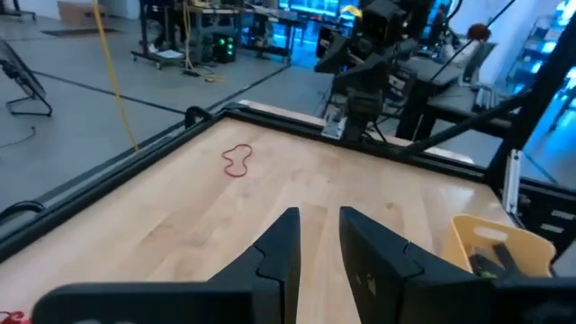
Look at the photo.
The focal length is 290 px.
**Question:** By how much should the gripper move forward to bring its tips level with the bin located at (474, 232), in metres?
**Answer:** 0.284

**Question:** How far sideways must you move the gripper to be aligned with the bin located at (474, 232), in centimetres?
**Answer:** right: 27.0

